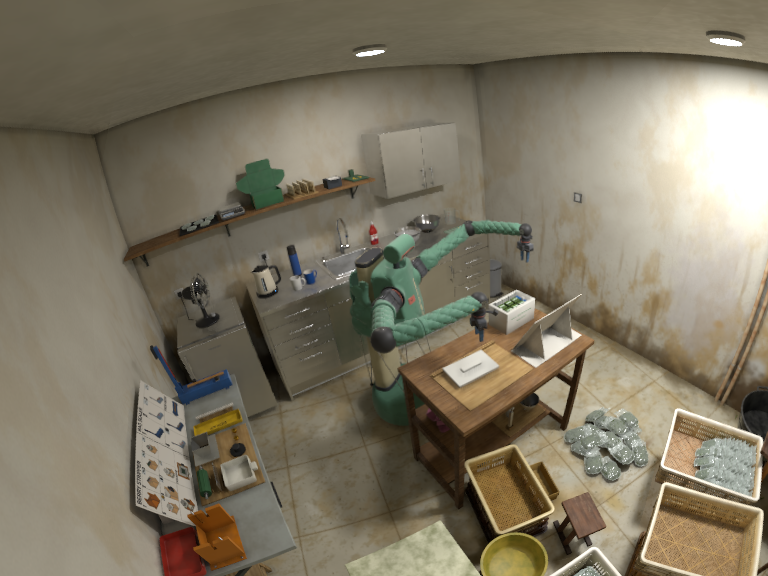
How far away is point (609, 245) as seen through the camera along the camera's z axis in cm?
275.7

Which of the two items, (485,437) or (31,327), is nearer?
(31,327)

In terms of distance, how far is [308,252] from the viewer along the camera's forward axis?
10.605ft

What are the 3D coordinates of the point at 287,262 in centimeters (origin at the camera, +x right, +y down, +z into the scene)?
(-84.4, -22.3, 316.8)

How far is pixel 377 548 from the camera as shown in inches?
69.92

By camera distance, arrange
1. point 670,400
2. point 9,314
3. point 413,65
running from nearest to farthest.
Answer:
point 9,314 → point 670,400 → point 413,65

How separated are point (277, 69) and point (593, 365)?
3.30m

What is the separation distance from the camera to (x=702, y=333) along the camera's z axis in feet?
6.97

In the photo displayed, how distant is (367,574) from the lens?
4.445ft

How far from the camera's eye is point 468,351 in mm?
2014

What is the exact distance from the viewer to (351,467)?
7.671ft

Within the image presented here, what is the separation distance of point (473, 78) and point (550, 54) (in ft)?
3.42

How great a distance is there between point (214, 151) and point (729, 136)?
367.8 centimetres

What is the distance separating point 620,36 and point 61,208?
3020 mm

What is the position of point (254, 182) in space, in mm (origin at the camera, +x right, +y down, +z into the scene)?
(-999, -814, 2669)

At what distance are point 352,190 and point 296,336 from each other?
1.36m

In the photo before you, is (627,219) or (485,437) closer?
(485,437)

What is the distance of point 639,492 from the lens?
1.69 metres

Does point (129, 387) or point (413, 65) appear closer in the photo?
point (129, 387)

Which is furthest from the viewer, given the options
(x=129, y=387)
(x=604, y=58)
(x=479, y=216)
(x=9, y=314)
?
(x=479, y=216)

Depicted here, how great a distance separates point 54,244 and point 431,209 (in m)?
3.25

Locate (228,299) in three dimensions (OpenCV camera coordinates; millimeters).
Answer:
(-1323, 98, 2970)

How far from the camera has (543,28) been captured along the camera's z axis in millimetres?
1441
